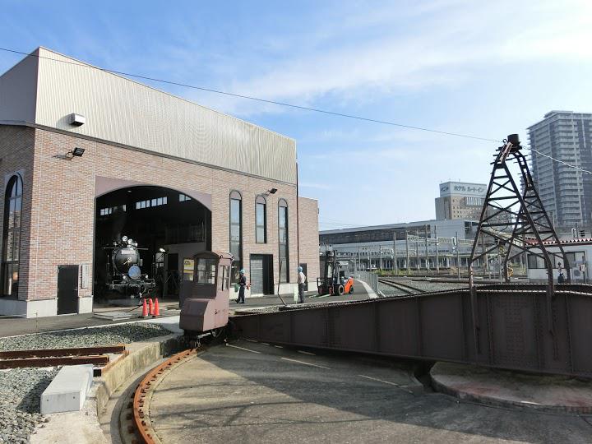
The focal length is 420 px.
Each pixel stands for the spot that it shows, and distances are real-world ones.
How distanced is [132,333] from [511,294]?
9940 mm

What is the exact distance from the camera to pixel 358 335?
35.1 ft

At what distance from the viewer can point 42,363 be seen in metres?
8.59

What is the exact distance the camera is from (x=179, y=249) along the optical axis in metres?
29.4

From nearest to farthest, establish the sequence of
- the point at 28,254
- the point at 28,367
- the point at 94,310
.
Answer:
1. the point at 28,367
2. the point at 28,254
3. the point at 94,310

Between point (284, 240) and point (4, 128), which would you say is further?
point (284, 240)

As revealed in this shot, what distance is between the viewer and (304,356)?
1173 centimetres

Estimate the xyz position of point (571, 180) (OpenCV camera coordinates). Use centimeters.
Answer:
(3686, -555, 5628)

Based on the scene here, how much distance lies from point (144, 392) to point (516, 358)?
7124 millimetres

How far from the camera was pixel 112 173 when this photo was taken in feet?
64.8

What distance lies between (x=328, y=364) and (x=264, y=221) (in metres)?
18.5

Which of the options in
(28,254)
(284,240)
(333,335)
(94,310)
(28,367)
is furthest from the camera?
(284,240)

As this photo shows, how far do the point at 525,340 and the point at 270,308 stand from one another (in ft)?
37.5

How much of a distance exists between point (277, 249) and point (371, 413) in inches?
884

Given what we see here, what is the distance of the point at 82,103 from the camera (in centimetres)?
1881

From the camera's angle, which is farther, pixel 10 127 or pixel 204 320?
pixel 10 127

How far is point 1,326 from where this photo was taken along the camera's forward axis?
14305mm

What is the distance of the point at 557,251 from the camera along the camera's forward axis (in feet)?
84.0

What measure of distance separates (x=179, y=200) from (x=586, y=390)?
23.3m

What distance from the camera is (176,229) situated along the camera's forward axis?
29891 millimetres

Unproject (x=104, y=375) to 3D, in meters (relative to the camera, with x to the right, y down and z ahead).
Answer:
(-3.52, 2.83, 7.76)

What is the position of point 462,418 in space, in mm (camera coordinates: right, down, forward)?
(2647, 3117, 6695)

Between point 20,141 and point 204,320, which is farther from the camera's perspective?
point 20,141
